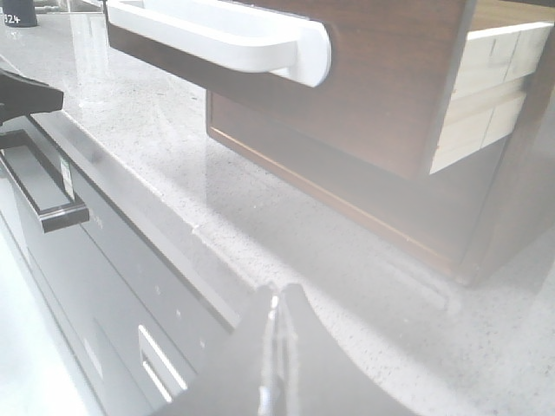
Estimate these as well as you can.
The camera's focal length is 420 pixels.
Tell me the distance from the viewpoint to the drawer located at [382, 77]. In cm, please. ~19.1 cm
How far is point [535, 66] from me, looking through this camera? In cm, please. ~23.8 cm
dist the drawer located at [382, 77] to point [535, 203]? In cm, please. ~19.8 cm
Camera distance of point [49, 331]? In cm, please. ~124.7 cm
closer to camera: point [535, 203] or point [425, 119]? point [425, 119]
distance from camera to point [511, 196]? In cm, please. ~26.7 cm
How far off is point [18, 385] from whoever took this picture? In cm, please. ~109.5 cm
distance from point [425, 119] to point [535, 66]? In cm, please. ~10.6 cm
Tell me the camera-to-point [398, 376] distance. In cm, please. ~23.7 cm
